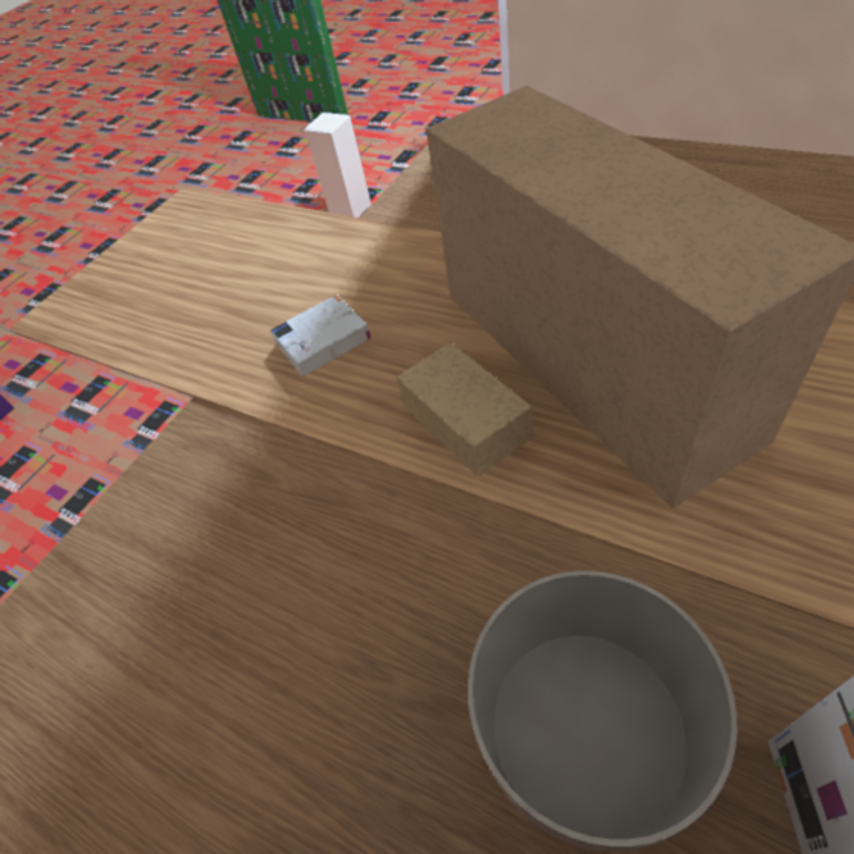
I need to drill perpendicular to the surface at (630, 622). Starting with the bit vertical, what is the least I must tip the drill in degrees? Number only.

85

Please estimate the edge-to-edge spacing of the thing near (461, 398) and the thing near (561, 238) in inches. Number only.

1.1

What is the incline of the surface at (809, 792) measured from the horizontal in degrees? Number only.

90

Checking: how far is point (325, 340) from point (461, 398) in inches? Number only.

4.5

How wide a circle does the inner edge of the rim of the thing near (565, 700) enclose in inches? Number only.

3.2

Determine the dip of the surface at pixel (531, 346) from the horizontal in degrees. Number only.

90

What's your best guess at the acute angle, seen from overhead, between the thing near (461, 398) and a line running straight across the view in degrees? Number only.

53

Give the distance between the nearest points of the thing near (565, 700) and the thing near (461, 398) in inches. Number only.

3.5

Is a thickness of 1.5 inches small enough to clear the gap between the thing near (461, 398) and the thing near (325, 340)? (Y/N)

Y.

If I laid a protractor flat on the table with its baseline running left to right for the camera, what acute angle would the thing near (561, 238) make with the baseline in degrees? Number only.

60

